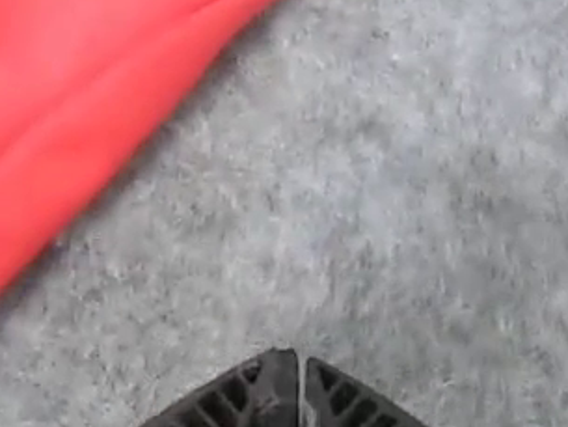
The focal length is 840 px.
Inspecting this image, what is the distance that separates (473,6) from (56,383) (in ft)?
0.459

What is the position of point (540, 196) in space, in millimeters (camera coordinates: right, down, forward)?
(66, -4, 213)

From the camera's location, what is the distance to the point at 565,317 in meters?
0.206

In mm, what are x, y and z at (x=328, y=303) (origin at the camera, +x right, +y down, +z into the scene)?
(10, 21, 193)

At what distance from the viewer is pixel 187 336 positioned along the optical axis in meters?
0.183

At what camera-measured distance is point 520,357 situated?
0.658 ft

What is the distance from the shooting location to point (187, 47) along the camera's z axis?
191 millimetres

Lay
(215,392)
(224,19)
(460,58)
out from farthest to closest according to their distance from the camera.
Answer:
(460,58) → (224,19) → (215,392)

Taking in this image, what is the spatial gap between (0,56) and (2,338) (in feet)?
0.194

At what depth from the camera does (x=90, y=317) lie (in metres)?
0.179

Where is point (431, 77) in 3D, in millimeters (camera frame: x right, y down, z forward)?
(38, -35, 214)

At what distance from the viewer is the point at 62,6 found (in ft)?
0.623

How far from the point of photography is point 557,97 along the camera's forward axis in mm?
222

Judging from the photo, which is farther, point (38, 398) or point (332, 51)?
point (332, 51)

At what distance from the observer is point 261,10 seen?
0.203m

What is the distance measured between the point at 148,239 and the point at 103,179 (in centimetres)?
1.6

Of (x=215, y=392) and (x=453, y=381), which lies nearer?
(x=215, y=392)

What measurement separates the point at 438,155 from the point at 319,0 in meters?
0.049

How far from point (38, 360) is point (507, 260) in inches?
4.39

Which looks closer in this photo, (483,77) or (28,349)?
(28,349)

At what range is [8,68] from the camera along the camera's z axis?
7.23 inches

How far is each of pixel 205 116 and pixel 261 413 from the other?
0.095 metres

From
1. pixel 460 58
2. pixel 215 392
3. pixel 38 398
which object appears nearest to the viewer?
pixel 215 392
